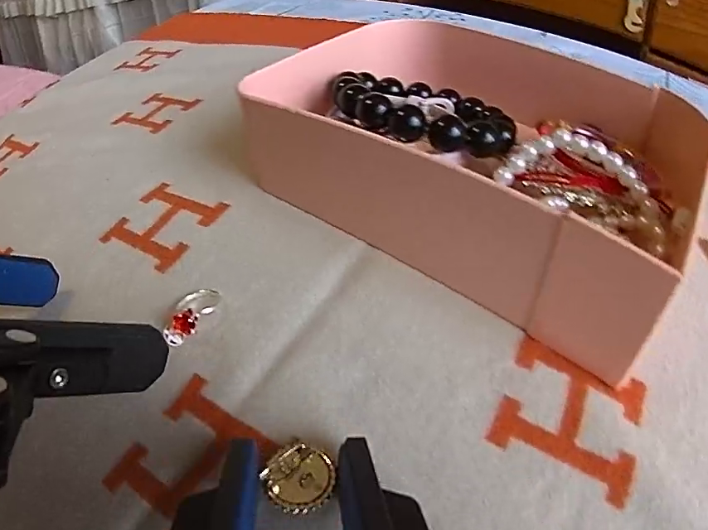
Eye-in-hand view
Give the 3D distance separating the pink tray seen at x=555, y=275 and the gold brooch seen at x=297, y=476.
8.9 cm
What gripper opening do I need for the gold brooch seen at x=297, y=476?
1.8 cm
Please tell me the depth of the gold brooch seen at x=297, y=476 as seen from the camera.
12.6 cm
